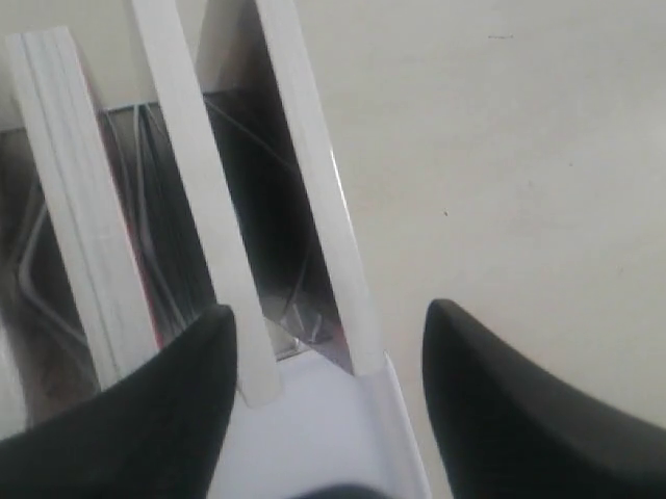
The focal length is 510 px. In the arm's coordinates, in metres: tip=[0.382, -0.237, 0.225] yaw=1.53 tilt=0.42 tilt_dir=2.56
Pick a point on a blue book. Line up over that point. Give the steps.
Blue book: at (204, 207)
Going straight down, the gripper lands at: (255, 271)
Gap right in the picture ≈ -0.031 m
Gap up in the picture ≈ 0.038 m
Picture right, in the arm's axes = (cos(yaw), sin(yaw)) = (cos(1.53), sin(1.53)) = (0.041, 0.999)
Picture up, in the arm's axes = (-sin(yaw), cos(yaw)) = (-0.999, 0.041)
Move = gap right × picture right + gap up × picture up = -0.031 × (0.041, 0.999) + 0.038 × (-0.999, 0.041) = (-0.039, -0.029) m
Target = tip + move = (0.382, -0.237) + (-0.039, -0.029) = (0.343, -0.266) m
Distance to move = √((-0.039)² + (-0.029)²) = 0.049 m
Lined up before the move (within 0.02 m)? 0.049 ≥ 0.02, so no
